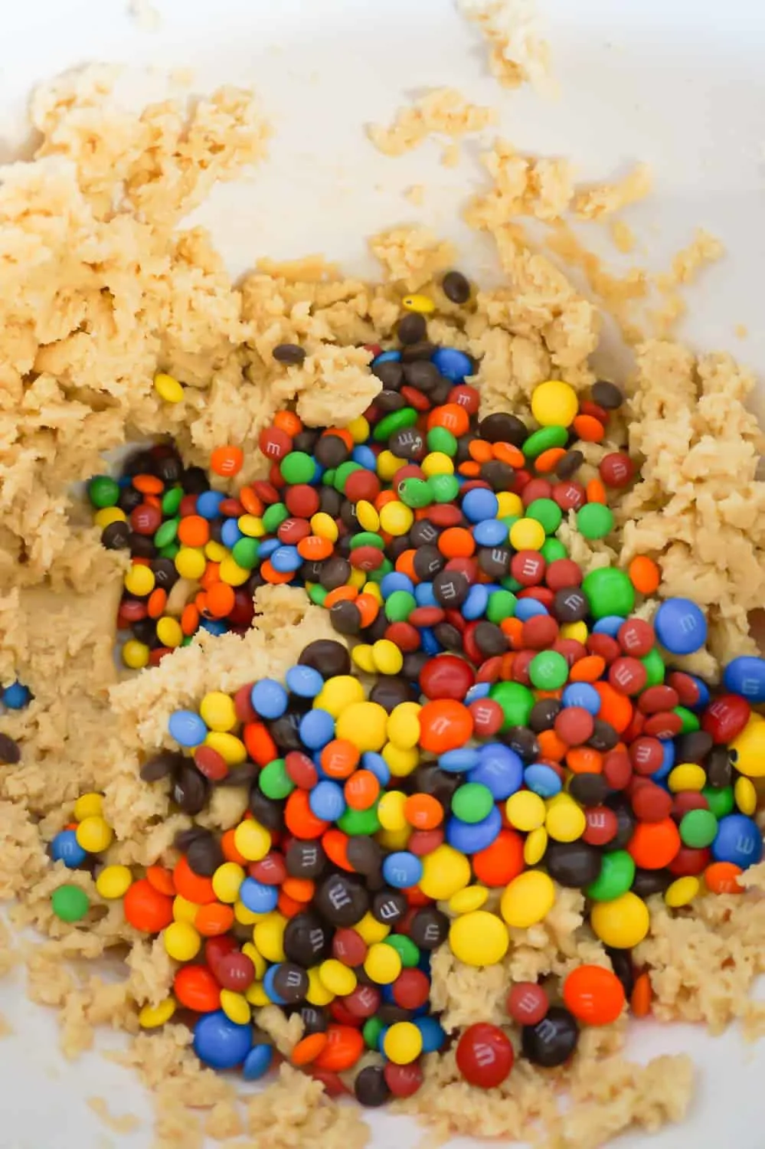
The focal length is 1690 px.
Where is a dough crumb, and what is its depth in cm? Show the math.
Location: (431, 121)
Opposite edges: (370, 138), (493, 108)
Size in the image = sqrt((493 - 370)**2 + (138 - 108)**2) = 127 px
Real size ~ 3.6 cm
Depth = focal length * real size / size in the image = 1690 * 3.6 / 127 = 47.9 cm
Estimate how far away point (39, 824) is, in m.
0.467
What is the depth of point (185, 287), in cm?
48.6
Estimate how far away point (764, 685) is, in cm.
45.2
